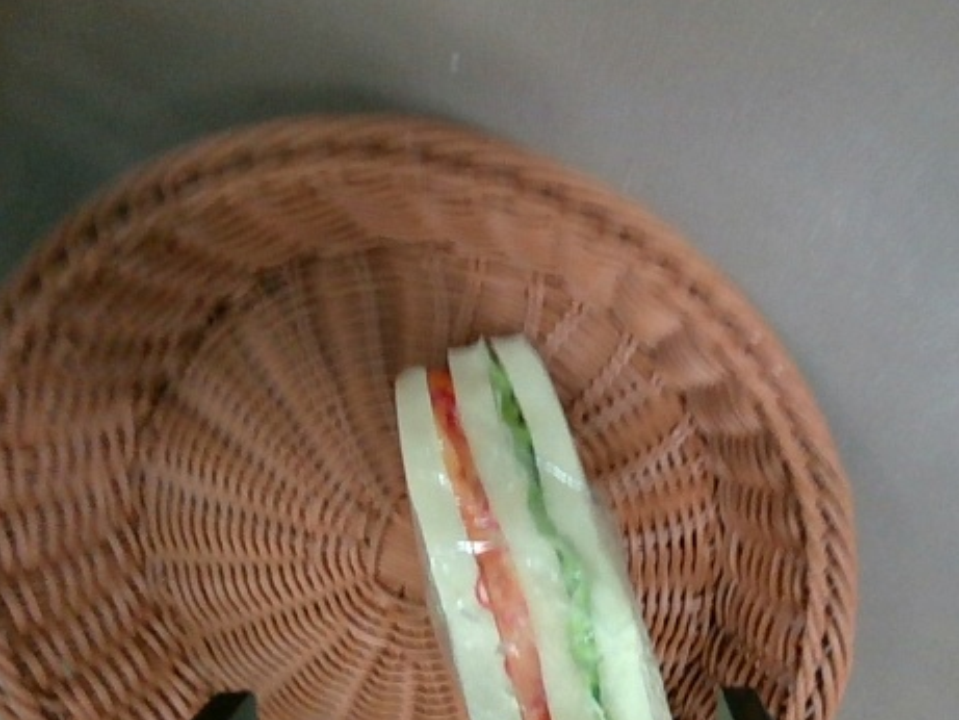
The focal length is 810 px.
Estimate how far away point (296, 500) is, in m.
0.291
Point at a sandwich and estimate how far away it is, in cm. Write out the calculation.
Pixel: (543, 631)
Opposite edges: (441, 634), (626, 580)
Span in pixels = √((626 − 441)² + (634 − 580)²) = 193 px
Physical span ≈ 5.0 cm
Depth = focal length × physical span ÷ span in pixels = 810 × 5.0 ÷ 193 = 21.0 cm
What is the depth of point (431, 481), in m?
0.227
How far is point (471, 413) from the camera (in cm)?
24.0
